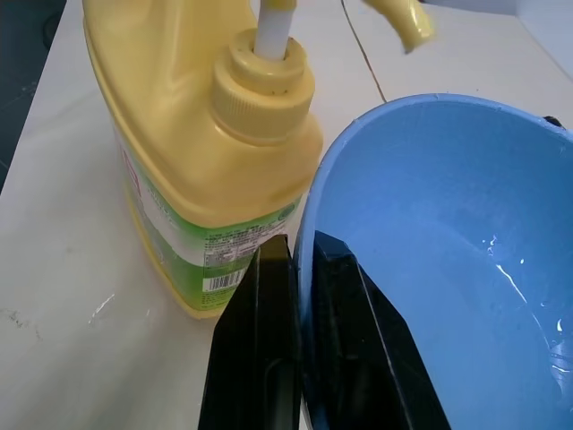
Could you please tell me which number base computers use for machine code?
Base two (binary)

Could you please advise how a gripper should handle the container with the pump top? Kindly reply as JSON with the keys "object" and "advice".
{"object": "pump container", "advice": "Grip the body or handle firmly, keep it upright, and avoid pressing down on the pump."}

Is the bottle at (179, 144) less than 30 cm away from where the picture was taken? Answer yes or no.
Yes.

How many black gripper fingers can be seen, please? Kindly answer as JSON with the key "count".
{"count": 2}

Tell me if the surface at (98, 299) is beyond 60 cm from the camera. Answer yes or no.
No.

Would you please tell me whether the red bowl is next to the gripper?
The bowl next to the gripper is actually blue, not red.

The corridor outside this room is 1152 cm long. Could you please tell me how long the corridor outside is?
The corridor outside is 1152 cm long.

